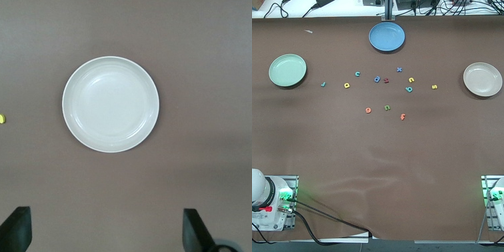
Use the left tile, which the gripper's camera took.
### What's the along-axis gap between the gripper tips and the beige plate near (110, 104) in cm? Digits only.
38.9

### In image space from the wrist cam, does the gripper go up or down toward the beige plate near (110, 104)?
up

